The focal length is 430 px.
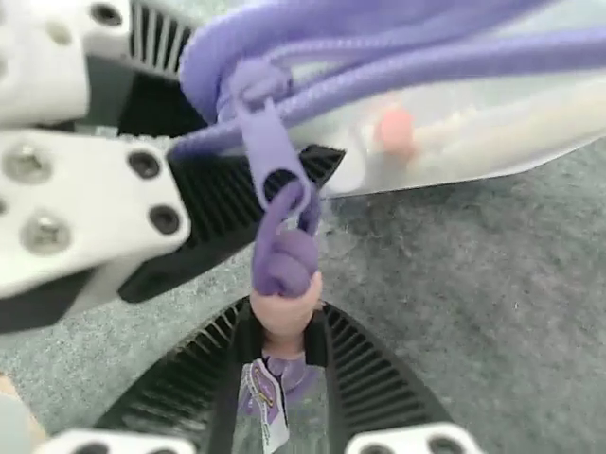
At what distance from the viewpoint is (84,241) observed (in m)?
0.061

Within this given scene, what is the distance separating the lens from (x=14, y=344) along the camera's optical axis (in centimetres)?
22.2

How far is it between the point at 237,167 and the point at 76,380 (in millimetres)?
178

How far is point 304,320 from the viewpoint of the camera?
0.114 m

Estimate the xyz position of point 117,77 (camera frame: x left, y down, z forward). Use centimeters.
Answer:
(4.0, -3.1, 8.8)

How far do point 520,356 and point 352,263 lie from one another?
95 mm

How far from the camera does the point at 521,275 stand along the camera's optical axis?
0.232m

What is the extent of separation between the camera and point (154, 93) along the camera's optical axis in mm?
97

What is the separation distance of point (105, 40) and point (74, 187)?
0.108 ft

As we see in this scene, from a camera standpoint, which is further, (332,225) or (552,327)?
(332,225)

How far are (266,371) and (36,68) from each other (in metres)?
0.098

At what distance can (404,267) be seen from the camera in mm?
239

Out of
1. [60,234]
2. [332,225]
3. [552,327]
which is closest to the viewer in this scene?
[60,234]

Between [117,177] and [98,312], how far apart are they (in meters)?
0.192

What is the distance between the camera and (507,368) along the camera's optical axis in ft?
0.680

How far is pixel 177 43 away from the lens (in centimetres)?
9.6

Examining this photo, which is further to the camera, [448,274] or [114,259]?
[448,274]

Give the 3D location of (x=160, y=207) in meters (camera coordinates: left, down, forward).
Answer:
(0.026, -0.003, 0.072)

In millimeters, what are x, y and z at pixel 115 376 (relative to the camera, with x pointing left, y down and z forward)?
(98, 75, 214)

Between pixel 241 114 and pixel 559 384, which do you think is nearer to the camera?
pixel 241 114

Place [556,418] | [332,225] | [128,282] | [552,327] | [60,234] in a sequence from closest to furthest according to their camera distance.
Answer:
[60,234]
[128,282]
[556,418]
[552,327]
[332,225]

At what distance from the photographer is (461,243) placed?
0.245 metres

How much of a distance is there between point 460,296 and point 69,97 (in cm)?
20.7
